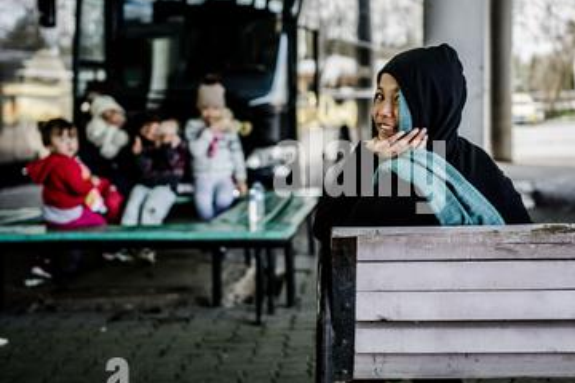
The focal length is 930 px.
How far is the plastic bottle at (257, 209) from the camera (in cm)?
668.0
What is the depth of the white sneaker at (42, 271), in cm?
782.0
